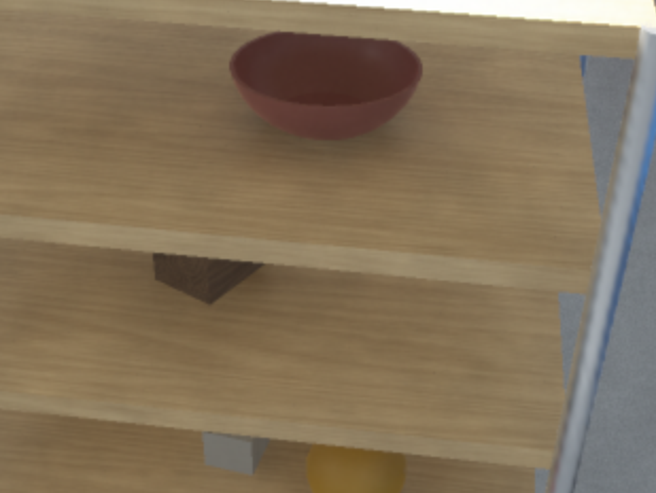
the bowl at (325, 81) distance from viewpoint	73.0 cm
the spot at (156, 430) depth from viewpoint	84.7 cm
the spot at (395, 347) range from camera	72.1 cm
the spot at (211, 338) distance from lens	72.6 cm
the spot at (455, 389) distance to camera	68.5 cm
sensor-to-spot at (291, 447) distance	83.3 cm
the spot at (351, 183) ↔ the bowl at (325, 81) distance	12.7 cm
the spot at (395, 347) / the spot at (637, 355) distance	55.8 cm
